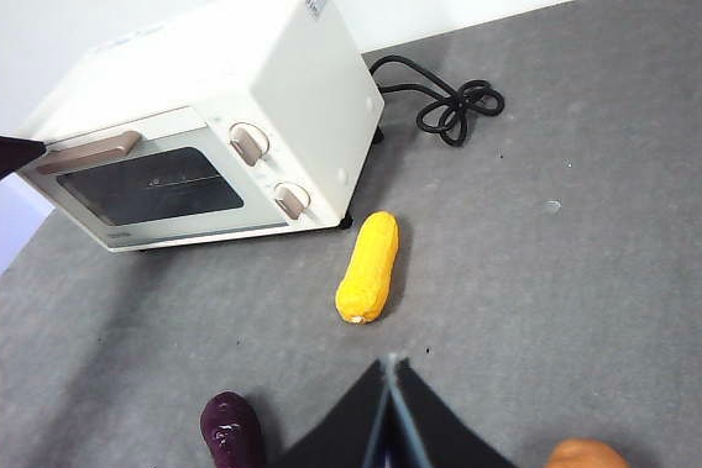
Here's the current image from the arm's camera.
Question: What is the forward (approach-axis) distance from the jaw tips to the small bumpy yellow fruit at (361, 296)?
Answer: Approximately 337 millimeters.

Question: From the wrist camera, does the small bumpy yellow fruit at (361, 296) show up left or right of the gripper?
Answer: Left.

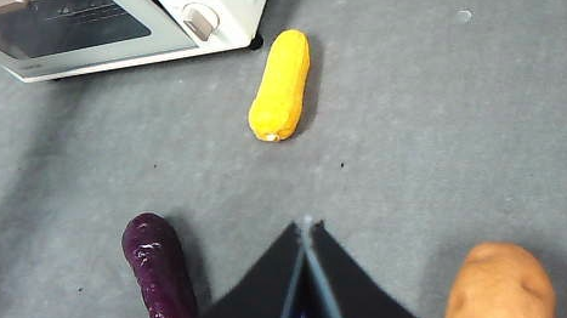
Question: What is the forward (approach-axis) distance from the jaw tips to the orange-brown potato?
Answer: Approximately 134 millimeters.

Question: From the wrist camera, does the small bumpy yellow fruit at (277, 107) show up left or right of the gripper?
Answer: Left.

